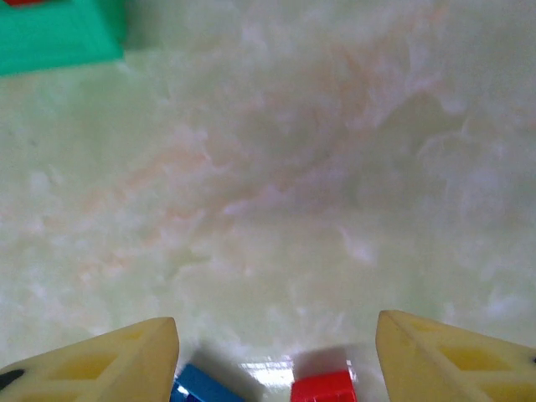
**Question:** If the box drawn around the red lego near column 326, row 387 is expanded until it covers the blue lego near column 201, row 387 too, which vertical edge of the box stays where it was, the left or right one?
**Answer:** right

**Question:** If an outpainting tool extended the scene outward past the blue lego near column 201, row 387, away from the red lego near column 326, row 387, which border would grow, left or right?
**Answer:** left

